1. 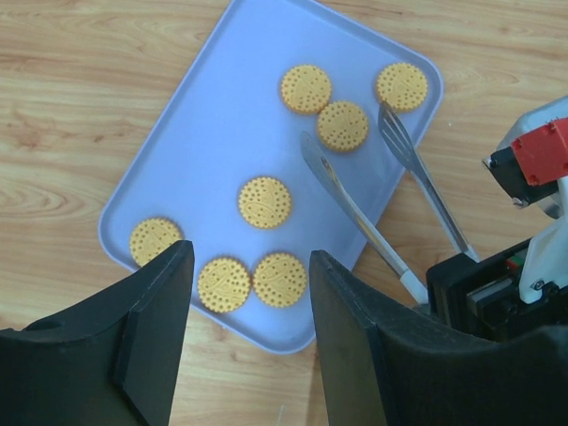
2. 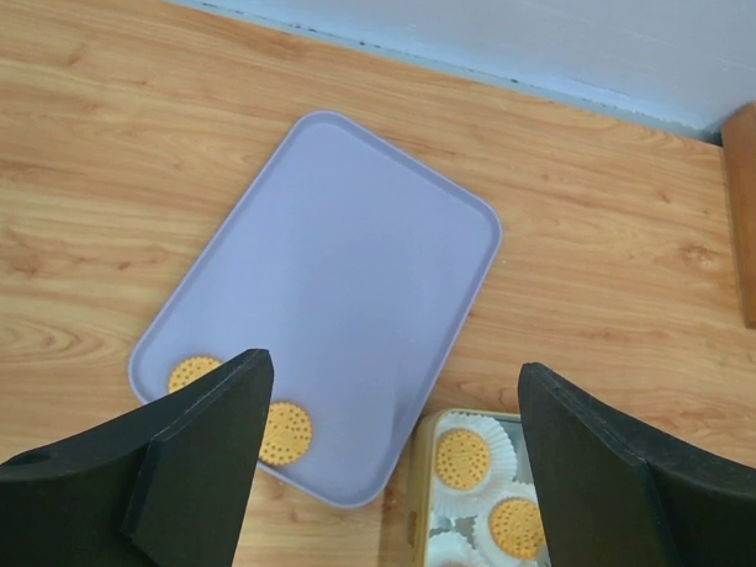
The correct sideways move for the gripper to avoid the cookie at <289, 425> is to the right.
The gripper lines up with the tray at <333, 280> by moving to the left.
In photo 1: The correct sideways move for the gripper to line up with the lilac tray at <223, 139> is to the left.
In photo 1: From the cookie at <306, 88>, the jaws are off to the left as seen in the photo.
